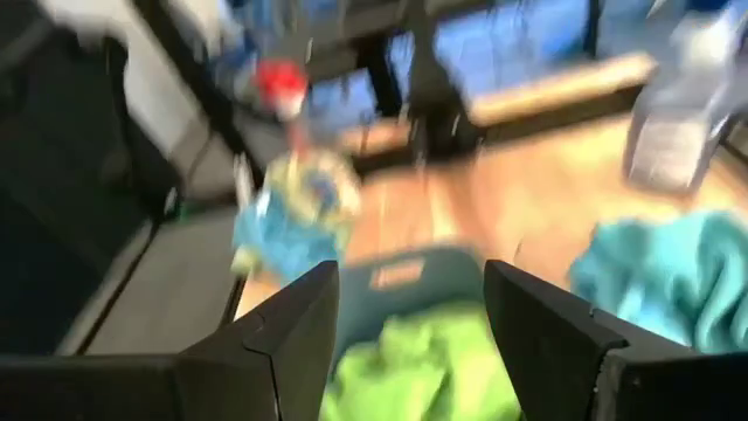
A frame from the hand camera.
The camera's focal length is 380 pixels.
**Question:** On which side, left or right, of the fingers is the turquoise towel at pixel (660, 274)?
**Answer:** right

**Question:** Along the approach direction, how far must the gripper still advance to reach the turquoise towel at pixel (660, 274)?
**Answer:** 0.167 m

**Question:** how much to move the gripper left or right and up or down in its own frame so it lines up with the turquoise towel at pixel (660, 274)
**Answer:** right by 0.212 m / down by 0.097 m

